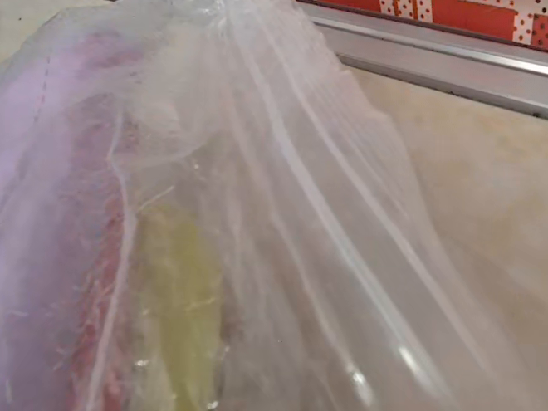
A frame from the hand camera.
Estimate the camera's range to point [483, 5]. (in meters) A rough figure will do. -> 0.35 m
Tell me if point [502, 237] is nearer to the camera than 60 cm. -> Yes
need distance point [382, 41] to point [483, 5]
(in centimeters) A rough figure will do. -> 9 cm
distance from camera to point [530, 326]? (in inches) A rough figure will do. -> 10 in
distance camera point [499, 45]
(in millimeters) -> 363 mm
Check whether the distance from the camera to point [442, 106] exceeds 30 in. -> No
